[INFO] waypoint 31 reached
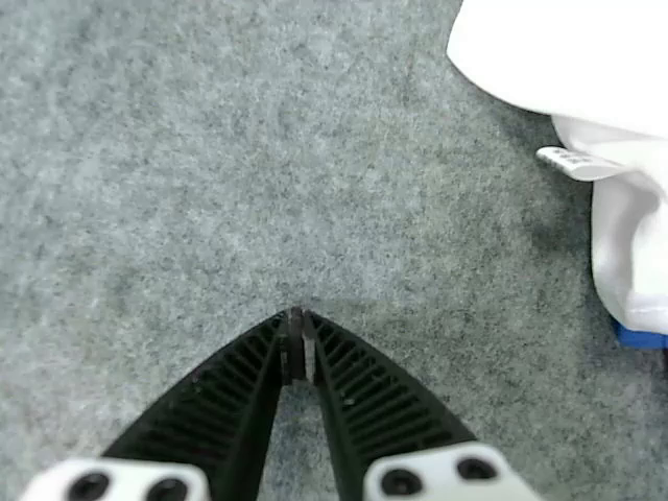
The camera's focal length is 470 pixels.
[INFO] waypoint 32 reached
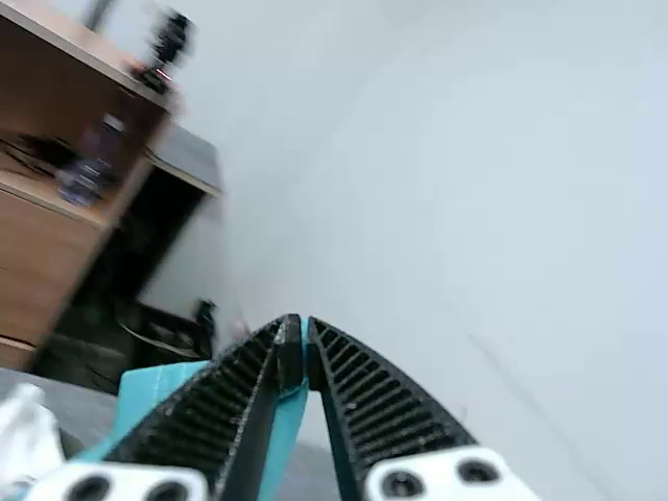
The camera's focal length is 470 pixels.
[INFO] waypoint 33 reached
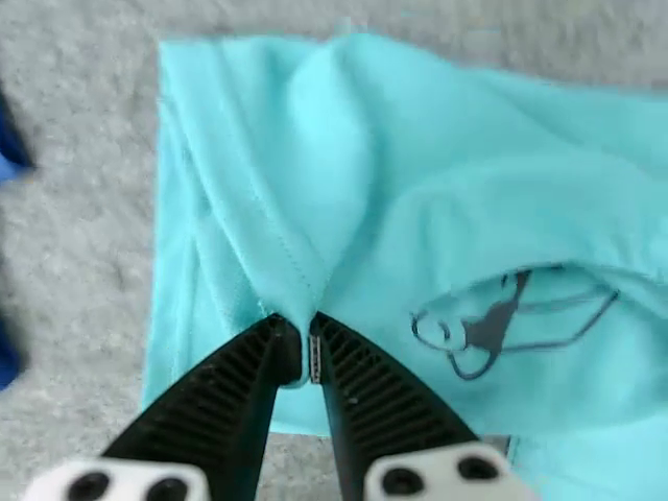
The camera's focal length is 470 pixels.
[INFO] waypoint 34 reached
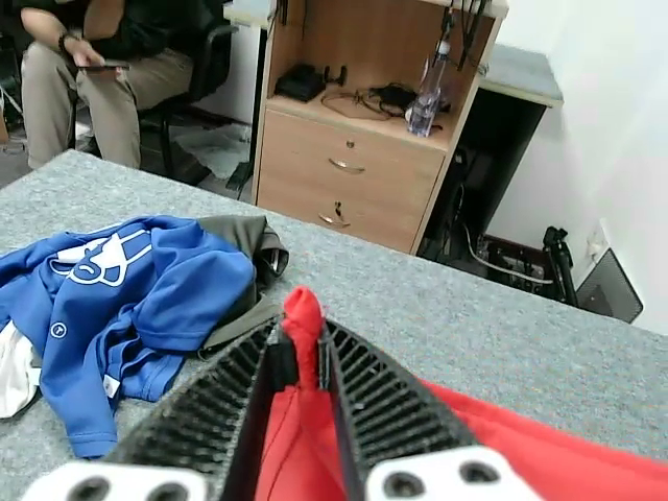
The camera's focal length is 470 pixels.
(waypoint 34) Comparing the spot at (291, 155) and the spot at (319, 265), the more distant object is the spot at (291, 155).
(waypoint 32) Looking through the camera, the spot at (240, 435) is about 8.9 centimeters away.
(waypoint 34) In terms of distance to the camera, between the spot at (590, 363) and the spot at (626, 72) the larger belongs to the spot at (626, 72).
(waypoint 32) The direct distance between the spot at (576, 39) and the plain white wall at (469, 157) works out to 26.9 centimeters.
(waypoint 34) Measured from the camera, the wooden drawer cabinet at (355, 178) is 126.8 centimeters away.
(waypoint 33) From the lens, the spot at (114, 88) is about 19.1 centimeters away.
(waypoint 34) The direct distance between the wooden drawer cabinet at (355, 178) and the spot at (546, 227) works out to 74.6 centimeters.
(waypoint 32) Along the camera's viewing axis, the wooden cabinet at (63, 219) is 117.6 centimeters out.
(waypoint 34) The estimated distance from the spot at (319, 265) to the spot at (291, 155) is 73.5 centimeters.
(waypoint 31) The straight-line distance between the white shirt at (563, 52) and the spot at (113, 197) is 12.7 centimeters.
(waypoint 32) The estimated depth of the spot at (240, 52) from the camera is 167.9 centimeters.
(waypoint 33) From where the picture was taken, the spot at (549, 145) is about 17.9 centimeters away.
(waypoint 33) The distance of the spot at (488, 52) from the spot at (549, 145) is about 5.1 centimeters.
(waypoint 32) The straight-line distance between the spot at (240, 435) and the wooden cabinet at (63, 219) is 125.6 centimeters.
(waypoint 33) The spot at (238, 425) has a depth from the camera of 8.8 centimeters.
